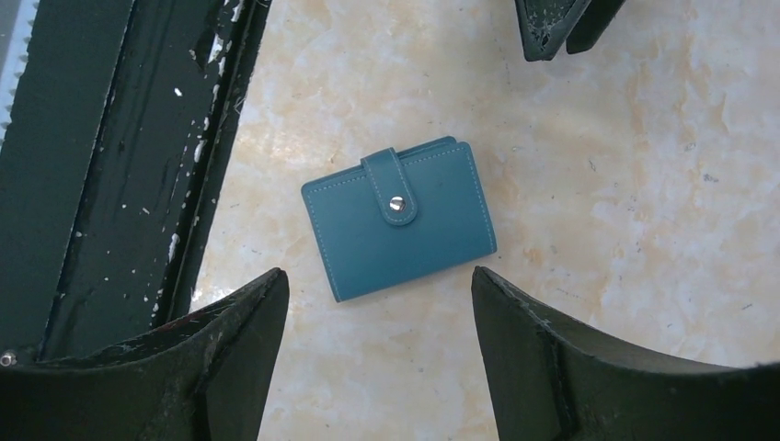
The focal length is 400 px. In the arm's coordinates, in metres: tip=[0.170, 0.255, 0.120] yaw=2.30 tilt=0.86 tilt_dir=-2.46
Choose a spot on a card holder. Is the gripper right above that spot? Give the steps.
Card holder: at (399, 215)
Going straight down, the gripper lands at: (373, 255)
Gap right in the picture ≈ 0.015 m
Gap up in the picture ≈ 0.024 m
Picture right, in the arm's axes = (cos(yaw), sin(yaw)) = (cos(2.30), sin(2.30)) = (-0.666, 0.746)
Picture up, in the arm's axes = (-sin(yaw), cos(yaw)) = (-0.746, -0.666)
Move = gap right · picture right + gap up · picture up = 0.015 · (-0.666, 0.746) + 0.024 · (-0.746, -0.666) = (-0.028, -0.005) m
New position = tip + move = (0.170, 0.255) + (-0.028, -0.005) = (0.142, 0.250) m
Length of the move = √((-0.028)² + (-0.005)²) = 0.028 m
Lined up (within 0.02 m)? 0.028 ≥ 0.02, so no
